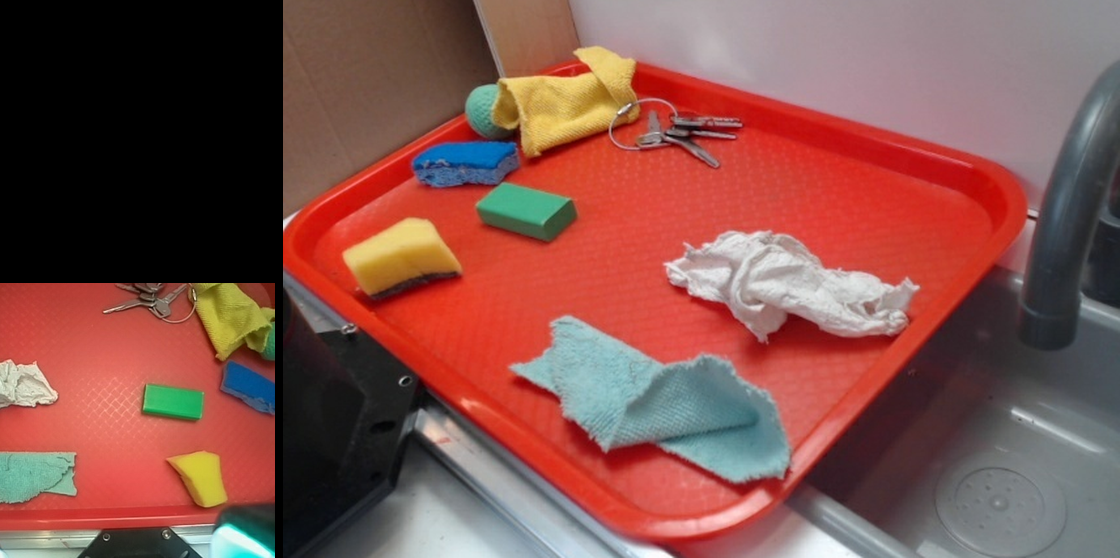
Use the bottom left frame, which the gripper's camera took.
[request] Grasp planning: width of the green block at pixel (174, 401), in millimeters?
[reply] I'd estimate 31 mm.
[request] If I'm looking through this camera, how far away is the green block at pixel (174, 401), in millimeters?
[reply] Its depth is about 283 mm.
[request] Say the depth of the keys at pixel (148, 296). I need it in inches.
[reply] Roughly 11.9 in from the viewpoint.
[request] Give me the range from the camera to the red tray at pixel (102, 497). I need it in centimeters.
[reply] Around 28.8 cm.
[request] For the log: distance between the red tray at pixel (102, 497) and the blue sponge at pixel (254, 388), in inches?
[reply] The distance is about 7.5 in.
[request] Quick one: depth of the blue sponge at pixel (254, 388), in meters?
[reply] Looks like 0.278 m.
